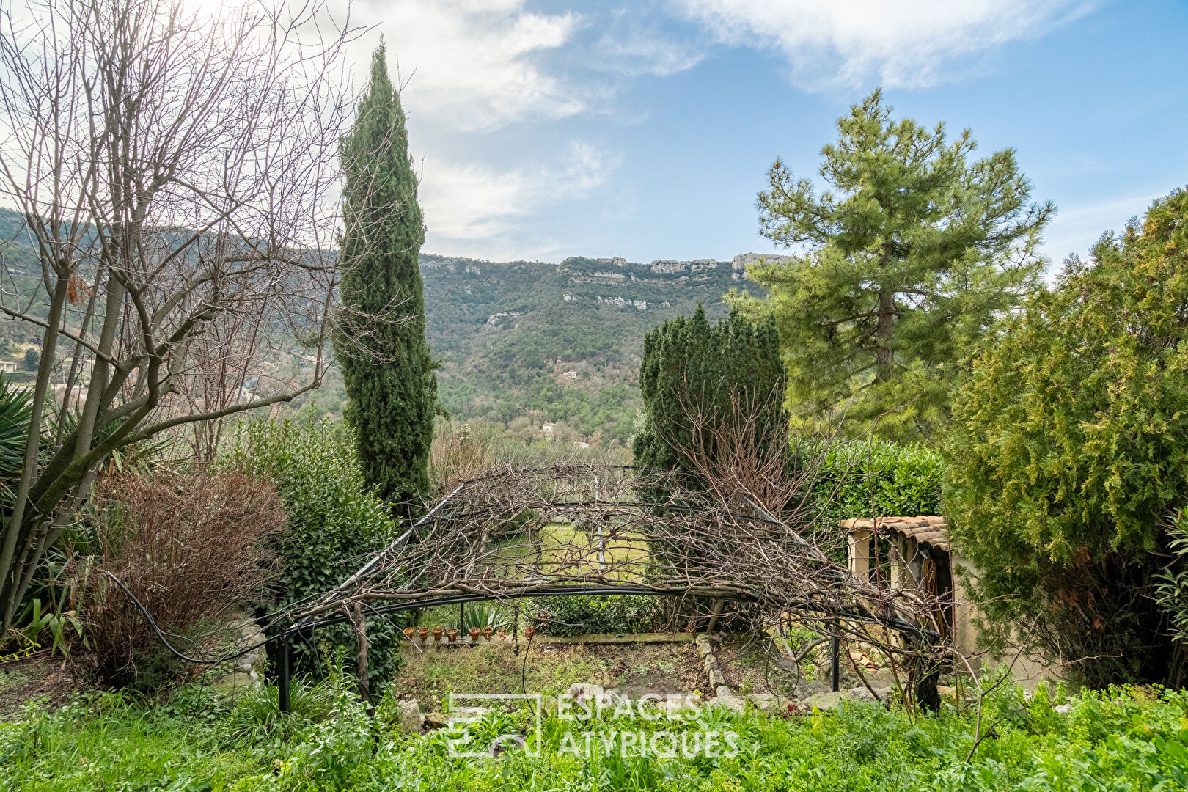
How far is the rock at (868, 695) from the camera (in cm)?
443.4
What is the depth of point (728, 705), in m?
4.207
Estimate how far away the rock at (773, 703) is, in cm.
405.9
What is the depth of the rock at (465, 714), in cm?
349.2
